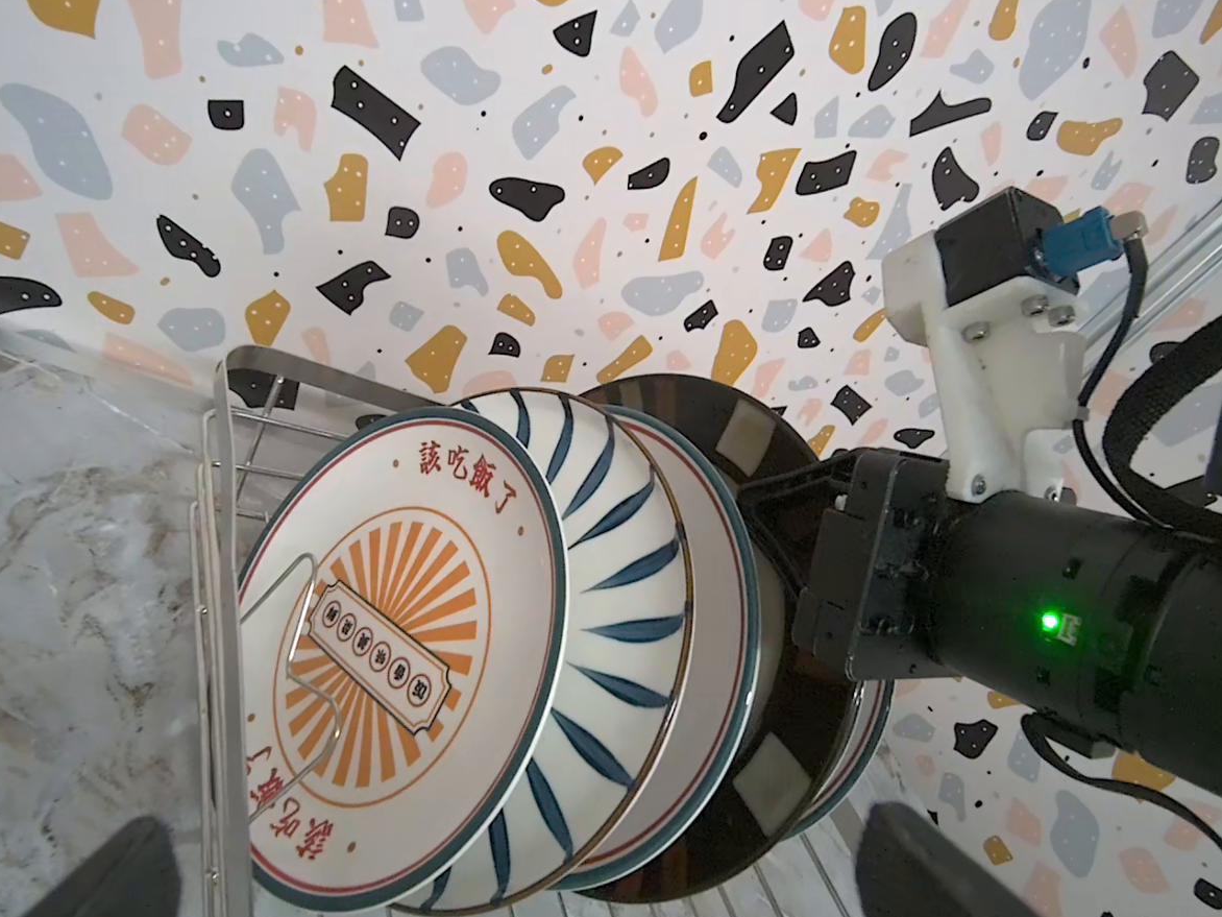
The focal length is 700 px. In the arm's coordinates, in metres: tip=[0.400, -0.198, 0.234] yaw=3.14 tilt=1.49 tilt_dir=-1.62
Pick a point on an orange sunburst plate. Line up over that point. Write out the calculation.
Orange sunburst plate: pixel (392, 654)
Going straight down, the gripper lands: below the image
Error right in the image ≈ 0.027 m
Error up in the image ≈ 0.150 m
Image right, in the arm's axes = (cos(yaw), sin(yaw)) = (cos(3.14), sin(3.14)) = (-1.000, 0.002)
Image up, in the arm's axes = (-sin(yaw), cos(yaw)) = (-0.002, -1.000)
Move = error right * image right + error up * image up = 0.027 * (-1.000, 0.002) + 0.150 * (-0.002, -1.000) = (-0.027, -0.150) m
Goal = tip + move = (0.400, -0.198) + (-0.027, -0.150) = (0.373, -0.348) m
Distance to move = sqrt((-0.027)^2 + (-0.150)^2) = 0.152 m
Lined up to begin with (within 0.02 m)? 0.152 >= 0.02, so no
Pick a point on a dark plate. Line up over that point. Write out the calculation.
Dark plate: pixel (732, 839)
Going straight down, the gripper lands: below the image
Error right in the image ≈ 0.161 m
Error up in the image ≈ 0.101 m
Image right, in the arm's axes = (cos(yaw), sin(yaw)) = (cos(3.14), sin(3.14)) = (-1.000, 0.002)
Image up, in the arm's axes = (-sin(yaw), cos(yaw)) = (-0.002, -1.000)
Move = error right * image right + error up * image up = 0.161 * (-1.000, 0.002) + 0.101 * (-0.002, -1.000) = (-0.161, -0.101) m
Goal = tip + move = (0.400, -0.198) + (-0.161, -0.101) = (0.239, -0.299) m
Distance to move = sqrt((-0.161)^2 + (-0.101)^2) = 0.190 m
Lined up to begin with (within 0.02 m)? 0.190 >= 0.02, so no
